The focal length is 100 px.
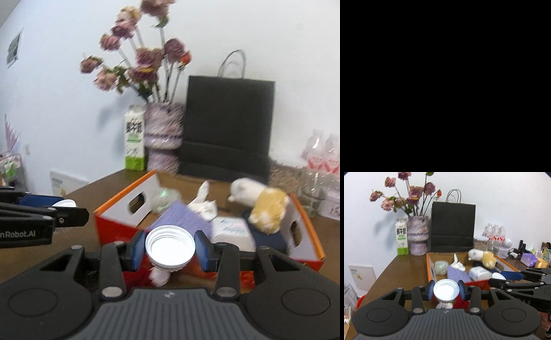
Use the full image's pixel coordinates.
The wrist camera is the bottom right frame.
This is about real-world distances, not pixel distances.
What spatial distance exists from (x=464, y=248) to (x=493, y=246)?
21.3cm

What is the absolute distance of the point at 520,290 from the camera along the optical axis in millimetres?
96

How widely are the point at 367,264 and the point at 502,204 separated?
4.269 ft

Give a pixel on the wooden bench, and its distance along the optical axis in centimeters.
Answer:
[406,270], 42.1 centimeters

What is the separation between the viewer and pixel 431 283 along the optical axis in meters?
0.128

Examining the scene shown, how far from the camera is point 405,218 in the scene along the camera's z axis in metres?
0.539

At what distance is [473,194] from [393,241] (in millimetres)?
680

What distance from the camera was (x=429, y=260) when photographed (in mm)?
392

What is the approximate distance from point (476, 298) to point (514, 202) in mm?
925

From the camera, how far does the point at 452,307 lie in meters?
0.228

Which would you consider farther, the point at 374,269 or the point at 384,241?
the point at 374,269

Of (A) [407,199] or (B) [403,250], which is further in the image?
(B) [403,250]

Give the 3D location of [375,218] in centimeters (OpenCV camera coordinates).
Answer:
(-55.1, -31.0, 55.5)

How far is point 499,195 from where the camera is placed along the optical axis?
22.08 inches

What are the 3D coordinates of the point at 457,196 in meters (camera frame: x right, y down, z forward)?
(0.075, -0.427, 0.560)

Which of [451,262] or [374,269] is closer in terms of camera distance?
[451,262]

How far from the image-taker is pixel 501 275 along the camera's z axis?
19.2 cm

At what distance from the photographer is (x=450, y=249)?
0.584m
